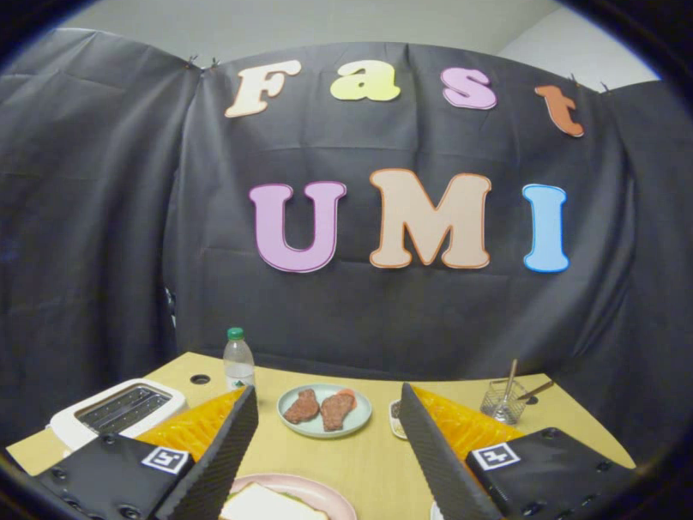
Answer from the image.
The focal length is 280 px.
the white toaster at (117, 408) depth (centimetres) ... 24.2
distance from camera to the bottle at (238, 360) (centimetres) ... 48.2
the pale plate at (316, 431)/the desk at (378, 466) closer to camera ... desk
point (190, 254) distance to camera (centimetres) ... 86.6
